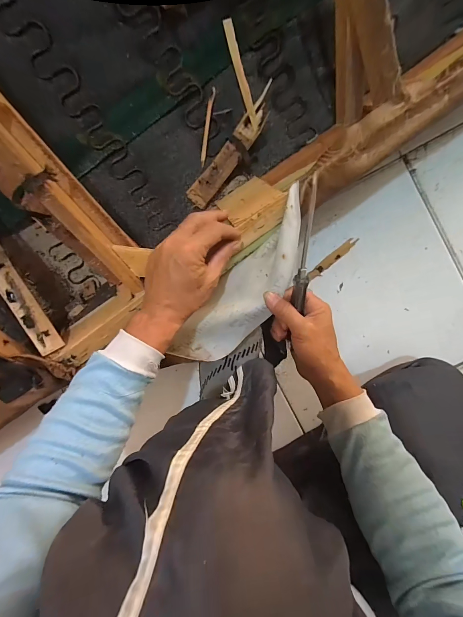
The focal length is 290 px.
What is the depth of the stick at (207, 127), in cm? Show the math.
Edge pixels: (213, 86), (201, 167)
Actual span ~ 13.0 cm
Span in pixels = sqrt((213 - 201)**2 + (167 - 86)**2) = 82 px
Depth = focal length * actual span / span in pixels = 290 * 13.0 / 82 = 46.0 cm
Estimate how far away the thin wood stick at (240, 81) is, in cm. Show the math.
Edge pixels: (226, 18), (255, 130)
Actual span ~ 17.1 cm
Span in pixels = sqrt((255 - 226)**2 + (130 - 18)**2) = 116 px
Depth = focal length * actual span / span in pixels = 290 * 17.1 / 116 = 42.8 cm
